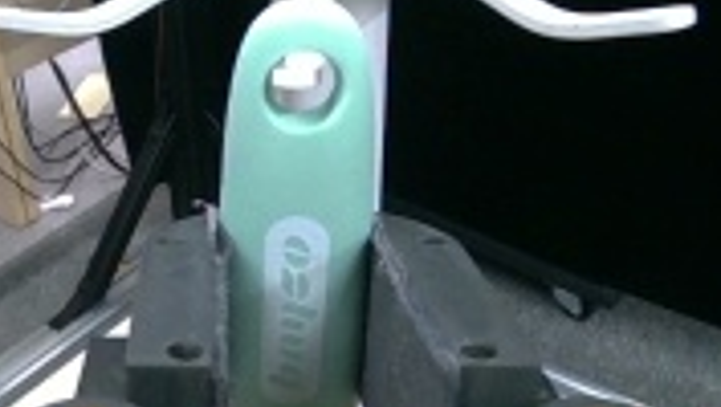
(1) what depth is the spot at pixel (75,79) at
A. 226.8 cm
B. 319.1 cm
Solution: A
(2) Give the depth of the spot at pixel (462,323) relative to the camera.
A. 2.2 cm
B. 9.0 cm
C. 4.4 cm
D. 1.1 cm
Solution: B
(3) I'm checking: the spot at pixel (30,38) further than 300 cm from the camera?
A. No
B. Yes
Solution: A
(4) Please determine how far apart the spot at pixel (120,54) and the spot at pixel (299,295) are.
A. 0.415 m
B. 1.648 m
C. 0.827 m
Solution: B
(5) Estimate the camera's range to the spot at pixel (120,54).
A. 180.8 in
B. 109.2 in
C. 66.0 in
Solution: C
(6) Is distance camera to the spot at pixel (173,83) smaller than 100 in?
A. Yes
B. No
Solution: A
